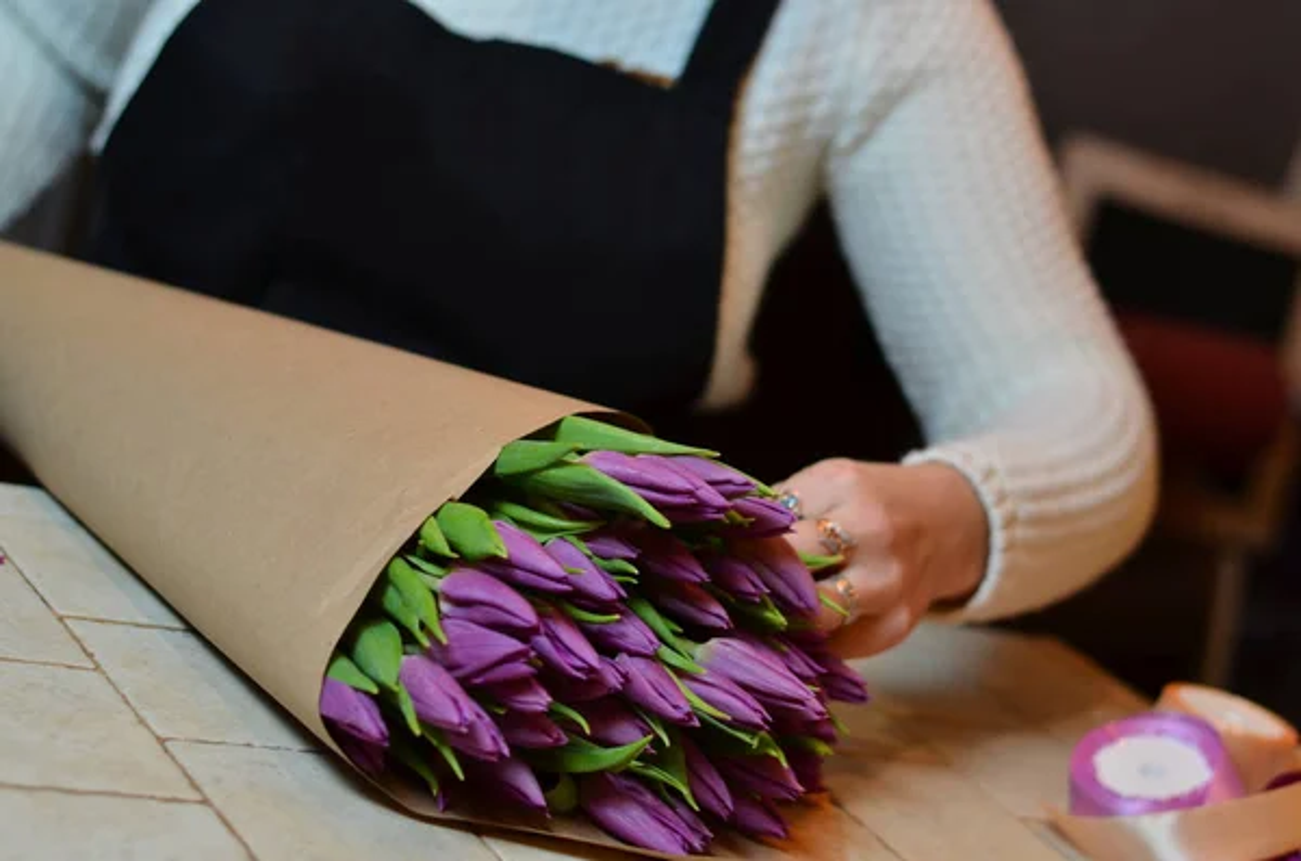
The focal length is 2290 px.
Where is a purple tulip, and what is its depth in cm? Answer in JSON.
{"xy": [662, 486], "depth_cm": 102.8}
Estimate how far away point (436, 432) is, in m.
1.074
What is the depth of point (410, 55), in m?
1.471
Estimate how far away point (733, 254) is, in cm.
152.5
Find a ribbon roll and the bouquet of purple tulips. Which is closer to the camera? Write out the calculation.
Ribbon roll: at (1152, 766), depth ≈ 129.4 cm
Bouquet of purple tulips: at (599, 647), depth ≈ 103.2 cm
Compare the depths: 103.2 < 129.4
Closer to the camera: bouquet of purple tulips
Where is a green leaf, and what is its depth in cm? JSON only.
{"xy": [619, 439], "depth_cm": 105.4}
